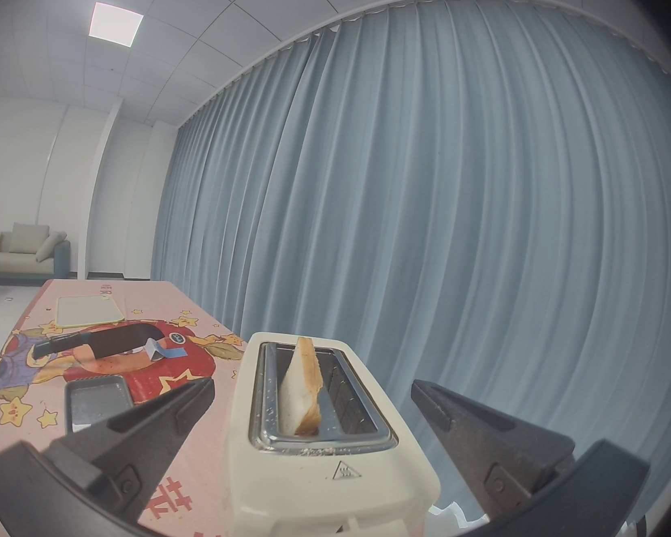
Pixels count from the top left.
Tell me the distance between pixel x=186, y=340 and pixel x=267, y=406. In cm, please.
44.5cm or so.
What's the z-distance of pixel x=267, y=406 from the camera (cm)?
Close to 12.6cm.
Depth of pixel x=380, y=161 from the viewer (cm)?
Its depth is about 88.7cm.
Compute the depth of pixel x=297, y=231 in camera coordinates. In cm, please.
Estimated at 112.0cm.
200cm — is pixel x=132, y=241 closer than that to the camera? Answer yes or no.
no
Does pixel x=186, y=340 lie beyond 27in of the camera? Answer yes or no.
no
